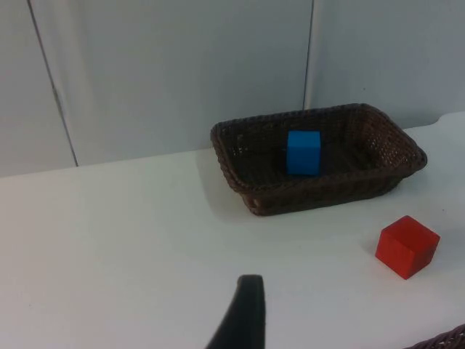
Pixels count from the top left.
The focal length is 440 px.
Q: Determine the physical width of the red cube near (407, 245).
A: Approx. 7.1 centimetres.
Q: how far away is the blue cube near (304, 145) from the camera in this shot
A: Approx. 66.4 centimetres.
